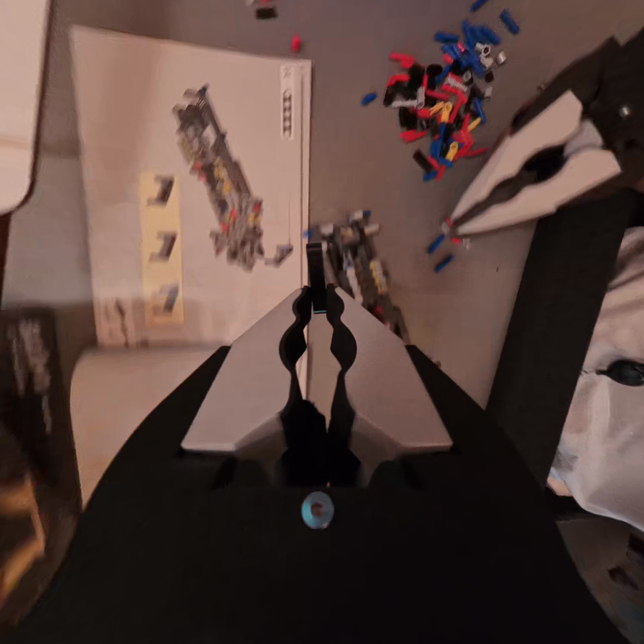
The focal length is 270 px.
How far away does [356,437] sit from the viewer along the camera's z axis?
0.070 metres

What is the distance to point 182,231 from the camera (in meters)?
0.248

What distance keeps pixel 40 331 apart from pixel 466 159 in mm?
432

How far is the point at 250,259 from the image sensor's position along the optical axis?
26.0 centimetres

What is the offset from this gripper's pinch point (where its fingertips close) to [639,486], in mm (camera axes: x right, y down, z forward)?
(346, 194, 142)

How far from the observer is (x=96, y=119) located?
22.7 cm

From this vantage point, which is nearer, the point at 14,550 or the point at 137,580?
the point at 137,580

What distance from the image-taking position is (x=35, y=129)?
22.1 cm

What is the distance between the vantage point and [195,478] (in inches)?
2.28

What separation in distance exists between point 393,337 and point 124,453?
0.282 feet

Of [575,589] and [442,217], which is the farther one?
[442,217]

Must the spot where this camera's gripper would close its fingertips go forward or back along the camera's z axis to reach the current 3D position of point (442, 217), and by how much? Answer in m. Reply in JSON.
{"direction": "forward", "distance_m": 0.137}

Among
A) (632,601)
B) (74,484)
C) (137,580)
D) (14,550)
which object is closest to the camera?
(137,580)

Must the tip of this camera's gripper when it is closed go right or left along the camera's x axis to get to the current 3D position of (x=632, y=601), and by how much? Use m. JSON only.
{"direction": "right", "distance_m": 1.620}

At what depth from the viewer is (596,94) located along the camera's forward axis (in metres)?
0.184

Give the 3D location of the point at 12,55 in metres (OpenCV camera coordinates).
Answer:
(-0.243, -0.210, 0.213)

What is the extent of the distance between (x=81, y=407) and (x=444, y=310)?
1.167 feet

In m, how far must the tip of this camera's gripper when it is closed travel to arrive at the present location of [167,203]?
0.190

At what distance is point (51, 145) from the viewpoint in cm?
22.7

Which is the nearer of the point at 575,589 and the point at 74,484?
the point at 575,589

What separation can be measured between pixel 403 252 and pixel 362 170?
0.092 m

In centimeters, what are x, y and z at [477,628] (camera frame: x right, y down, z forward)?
(2.2, 4.3, 3.8)

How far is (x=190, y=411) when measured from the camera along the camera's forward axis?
2.85 inches

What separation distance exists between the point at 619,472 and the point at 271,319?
1.465 ft

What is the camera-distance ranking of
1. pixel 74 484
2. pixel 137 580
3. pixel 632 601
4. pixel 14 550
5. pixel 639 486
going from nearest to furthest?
pixel 137 580
pixel 14 550
pixel 74 484
pixel 639 486
pixel 632 601

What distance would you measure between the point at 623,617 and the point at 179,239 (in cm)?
263.4

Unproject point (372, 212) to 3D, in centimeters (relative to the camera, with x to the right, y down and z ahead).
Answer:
(5.1, -11.3, 27.7)
